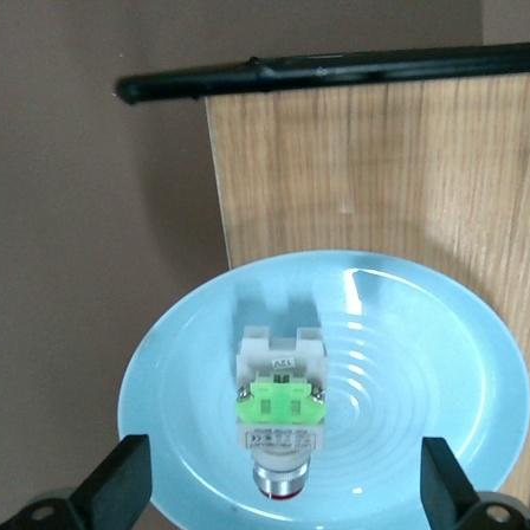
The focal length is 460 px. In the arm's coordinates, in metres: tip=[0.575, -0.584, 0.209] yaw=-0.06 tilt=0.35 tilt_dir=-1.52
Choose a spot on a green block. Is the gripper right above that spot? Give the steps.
Green block: pixel (280, 402)
Going straight down, the gripper lands at: (286, 417)
Offset right in the image ≈ -0.001 m
Offset up in the image ≈ 0.008 m
Image right, in the arm's axes = (cos(yaw), sin(yaw)) = (cos(-0.06), sin(-0.06)) = (0.998, -0.060)
Image up, in the arm's axes = (-sin(yaw), cos(yaw)) = (0.060, 0.998)
Move = offset right * image right + offset up * image up = -0.001 * (0.998, -0.060) + 0.008 * (0.060, 0.998) = (-0.001, 0.008) m
New position = tip + move = (0.575, -0.584) + (-0.001, 0.008) = (0.574, -0.576) m
Distance to move = sqrt((-0.001)^2 + 0.008^2) = 0.008 m
Lined up (within 0.02 m)? 0.008 < 0.02, so yes
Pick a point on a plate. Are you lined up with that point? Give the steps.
Plate: pixel (405, 379)
Going straight down, the gripper lands at: (286, 417)
Offset right in the image ≈ 0.055 m
Offset up in the image ≈ -0.006 m (as if seen from straight overhead; perspective puts the point's pixel above the landing spot)
Image right, in the arm's axes = (cos(yaw), sin(yaw)) = (cos(-0.06), sin(-0.06)) = (0.998, -0.060)
Image up, in the arm's axes = (-sin(yaw), cos(yaw)) = (0.060, 0.998)
Move = offset right * image right + offset up * image up = 0.055 * (0.998, -0.060) + (-0.006) * (0.060, 0.998) = (0.055, -0.009) m
New position = tip + move = (0.575, -0.584) + (0.055, -0.009) = (0.630, -0.593) m
Distance to move = sqrt(0.055^2 + (-0.009)^2) = 0.056 m
Lined up (within 0.02 m)? 0.056 >= 0.02, so no
